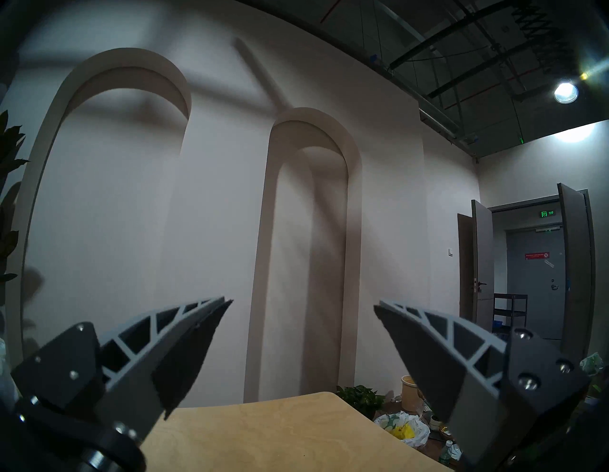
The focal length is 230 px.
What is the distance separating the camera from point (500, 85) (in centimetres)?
357.0

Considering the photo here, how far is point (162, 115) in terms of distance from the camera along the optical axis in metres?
1.337

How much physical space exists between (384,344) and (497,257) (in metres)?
4.839

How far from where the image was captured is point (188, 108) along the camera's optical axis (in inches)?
52.48

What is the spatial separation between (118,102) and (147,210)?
28.73 inches

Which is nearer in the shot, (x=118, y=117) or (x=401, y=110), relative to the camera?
(x=118, y=117)

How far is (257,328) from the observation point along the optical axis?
148.4 centimetres

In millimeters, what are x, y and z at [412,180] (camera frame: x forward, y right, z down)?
(2184, 1088, -534)

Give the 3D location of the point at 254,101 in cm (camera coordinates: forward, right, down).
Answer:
(145.6, -30.7, -88.0)

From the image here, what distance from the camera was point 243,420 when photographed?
0.299 m

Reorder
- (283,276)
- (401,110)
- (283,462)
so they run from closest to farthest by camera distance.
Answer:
(283,462)
(283,276)
(401,110)

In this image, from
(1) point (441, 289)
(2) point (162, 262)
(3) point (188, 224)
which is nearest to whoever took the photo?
(2) point (162, 262)

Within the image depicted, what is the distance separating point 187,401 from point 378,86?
2929 mm

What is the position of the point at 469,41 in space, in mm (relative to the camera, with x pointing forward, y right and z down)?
(2703, 2573, -2957)

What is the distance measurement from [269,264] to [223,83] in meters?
1.212

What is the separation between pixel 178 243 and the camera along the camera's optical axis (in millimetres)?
1152

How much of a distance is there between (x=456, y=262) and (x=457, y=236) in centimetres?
35.3

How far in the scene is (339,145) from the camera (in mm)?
1989

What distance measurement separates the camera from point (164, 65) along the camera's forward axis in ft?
4.096

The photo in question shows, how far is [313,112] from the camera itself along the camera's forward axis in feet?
5.680

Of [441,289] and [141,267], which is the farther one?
[441,289]

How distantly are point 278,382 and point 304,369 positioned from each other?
0.682 feet

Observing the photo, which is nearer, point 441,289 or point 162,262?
point 162,262
